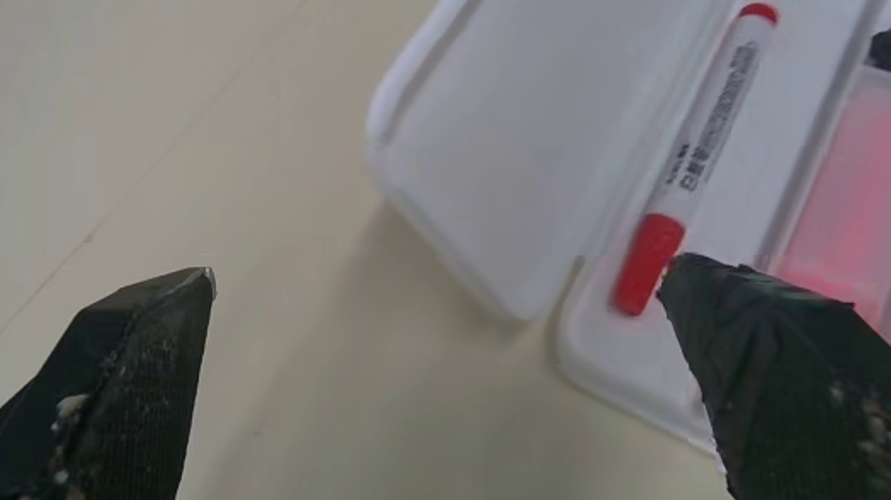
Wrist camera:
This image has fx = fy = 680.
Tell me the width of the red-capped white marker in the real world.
1.3 cm
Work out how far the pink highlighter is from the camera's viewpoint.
19.5 cm
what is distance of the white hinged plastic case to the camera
18.9 cm
